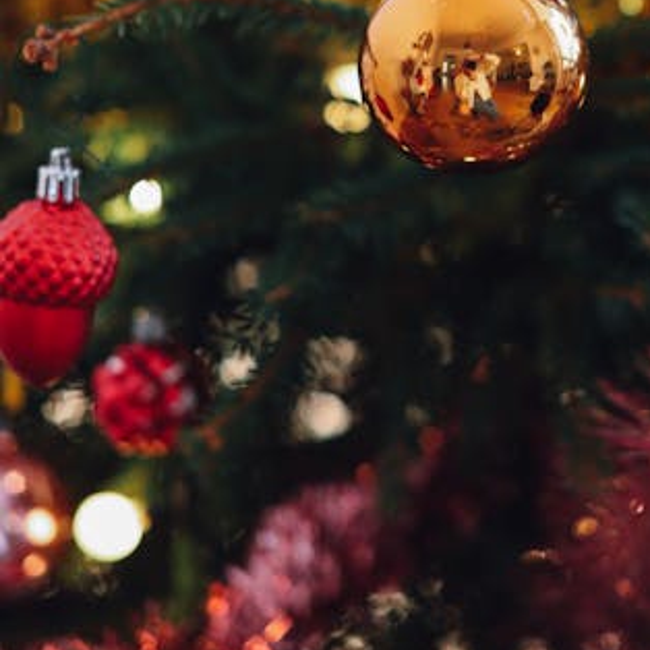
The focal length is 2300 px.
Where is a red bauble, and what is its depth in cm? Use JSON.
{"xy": [145, 396], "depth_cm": 66.9}
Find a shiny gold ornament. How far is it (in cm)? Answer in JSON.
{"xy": [473, 52], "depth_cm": 56.1}
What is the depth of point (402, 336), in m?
0.691
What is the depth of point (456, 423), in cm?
69.5
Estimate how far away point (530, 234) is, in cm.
70.0
